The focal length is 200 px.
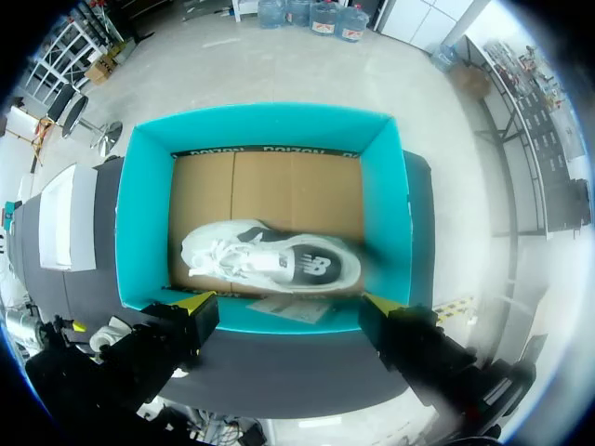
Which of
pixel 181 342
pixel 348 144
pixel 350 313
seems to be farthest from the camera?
pixel 348 144

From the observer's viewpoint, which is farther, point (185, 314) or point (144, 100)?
point (144, 100)

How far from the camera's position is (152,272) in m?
0.28

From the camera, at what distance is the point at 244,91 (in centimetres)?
37.5

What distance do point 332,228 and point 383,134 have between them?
0.623 ft

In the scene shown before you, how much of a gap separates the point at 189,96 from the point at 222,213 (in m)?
0.33

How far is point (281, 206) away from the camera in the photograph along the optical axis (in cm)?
35.8

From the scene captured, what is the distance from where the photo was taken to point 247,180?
1.176 feet

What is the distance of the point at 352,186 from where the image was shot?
0.36 metres

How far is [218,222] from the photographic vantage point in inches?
12.74

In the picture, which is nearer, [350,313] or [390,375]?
[350,313]

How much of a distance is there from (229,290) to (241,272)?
105 mm

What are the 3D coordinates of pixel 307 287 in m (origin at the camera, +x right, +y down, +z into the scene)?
(0.023, 0.088, 0.270)

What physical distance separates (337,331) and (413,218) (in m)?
0.31

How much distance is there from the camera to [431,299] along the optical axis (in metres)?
0.37

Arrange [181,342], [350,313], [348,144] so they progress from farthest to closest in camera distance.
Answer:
1. [348,144]
2. [350,313]
3. [181,342]

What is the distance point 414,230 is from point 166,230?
1.709ft

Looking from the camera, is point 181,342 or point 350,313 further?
point 350,313

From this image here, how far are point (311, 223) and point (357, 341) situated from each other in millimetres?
273

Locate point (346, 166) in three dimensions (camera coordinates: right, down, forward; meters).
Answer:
(0.108, -0.116, 0.365)

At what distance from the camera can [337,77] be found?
15.24 inches

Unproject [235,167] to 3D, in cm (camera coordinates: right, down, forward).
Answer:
(-10.8, -11.2, 35.9)

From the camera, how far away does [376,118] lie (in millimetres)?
230
